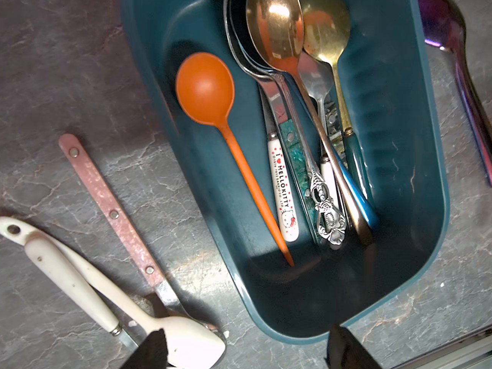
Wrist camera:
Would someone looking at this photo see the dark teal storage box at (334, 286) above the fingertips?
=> yes
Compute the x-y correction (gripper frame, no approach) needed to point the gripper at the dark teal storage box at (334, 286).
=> 7.0 centimeters to the right, 6.8 centimeters down
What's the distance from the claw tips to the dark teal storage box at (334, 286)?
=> 13.5 centimeters
